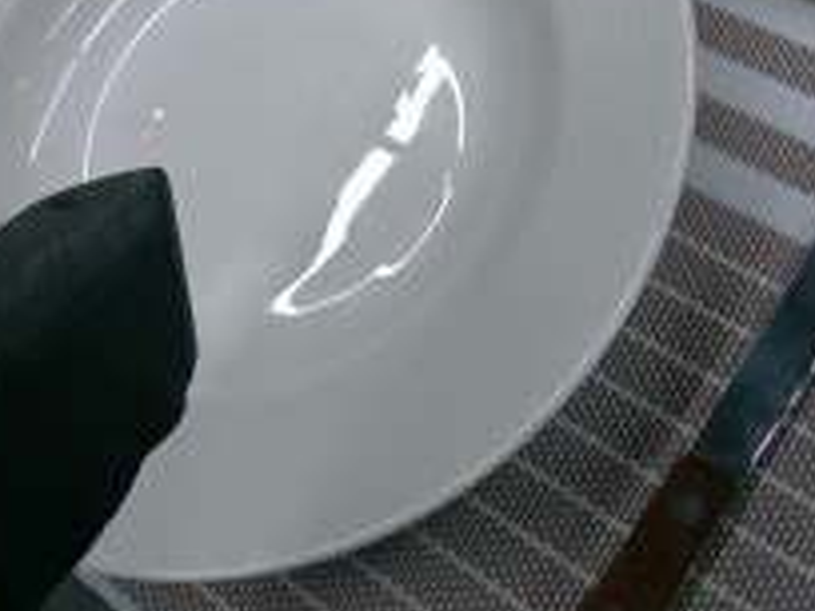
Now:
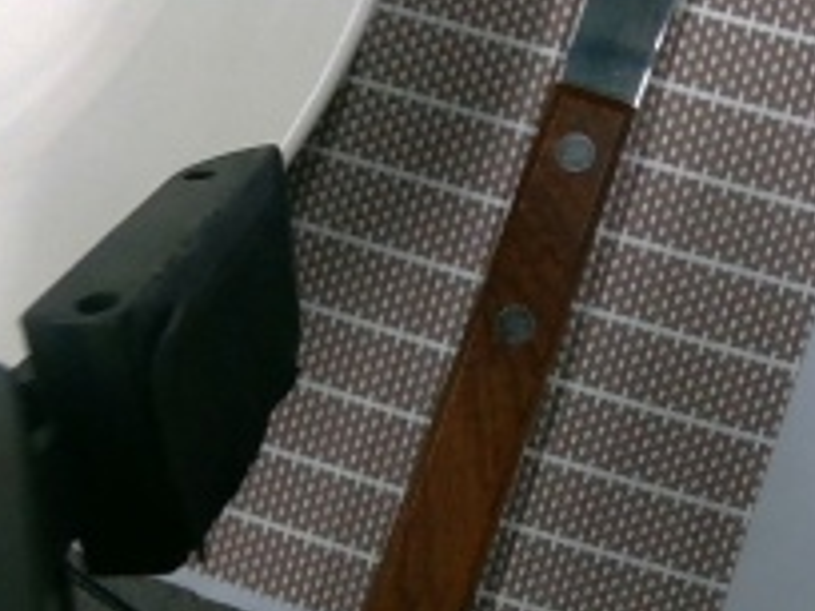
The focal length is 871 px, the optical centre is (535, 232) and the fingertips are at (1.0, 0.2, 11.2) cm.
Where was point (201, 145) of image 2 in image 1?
[444, 431]
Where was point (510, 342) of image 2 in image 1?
out of view
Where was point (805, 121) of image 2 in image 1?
out of view
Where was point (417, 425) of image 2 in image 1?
out of view
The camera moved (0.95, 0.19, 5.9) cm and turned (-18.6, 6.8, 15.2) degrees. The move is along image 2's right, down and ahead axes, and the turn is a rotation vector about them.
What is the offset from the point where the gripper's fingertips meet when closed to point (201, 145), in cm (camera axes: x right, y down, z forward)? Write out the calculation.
Match in image 1: (444, 431)
Lens distortion: small
Corrected for the turn = (444, 431) rotated by (18.6, -6.8, -15.2) degrees = (360, 179)
Parallax in x = 360 - 201 = 159 px
Pixels from centre = 360 - 535 = -175 px
Depth = (focal length * move right - pixels from centre * move ahead) / parallax = (871 * 0.95 - (-175) * 5.9) / 159 = (827.45 - (-1032.5)) / 159 = 1859.95 / 159 = 11.7 cm
Right of the camera = (x - centre x) * depth / focal length = (201 - 535) * 11.7 / 871 = -4.5 cm
Down from the camera = (y - centre y) * depth / focal length = (145 - 232) * 11.7 / 871 = -1.2 cm
Offset = (right, down, depth) - fingertips = (-4.5, -1.2, 11.7) - (1.0, 0.2, 11.2) = (-5.5, -1.4, 0.5) cm
Between the fingers? no
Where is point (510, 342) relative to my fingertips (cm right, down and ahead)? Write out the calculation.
Match in image 1: out of view, so can't triangulate
Depth by eye ~ 14.0 cm
Right of the camera = (x - centre x) * depth / focal length = (510 - 535) * 14.0 / 871 = -0.4 cm
Down from the camera = (y - centre y) * depth / focal length = (342 - 232) * 14.0 / 871 = 1.8 cm
Offset = (right, down, depth) - fingertips = (-0.4, 1.8, 14.0) - (1.0, 0.2, 11.2) = (-1.4, 1.6, 2.8) cm
Between the fingers? no
